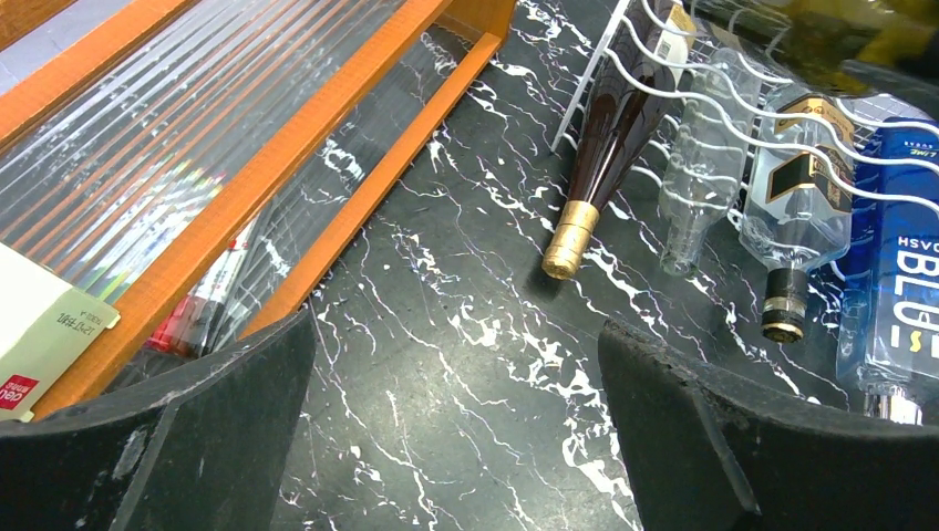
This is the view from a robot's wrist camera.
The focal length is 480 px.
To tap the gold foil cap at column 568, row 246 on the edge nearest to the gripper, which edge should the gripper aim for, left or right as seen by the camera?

left

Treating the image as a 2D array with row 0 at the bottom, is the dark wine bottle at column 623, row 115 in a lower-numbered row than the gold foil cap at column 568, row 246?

no

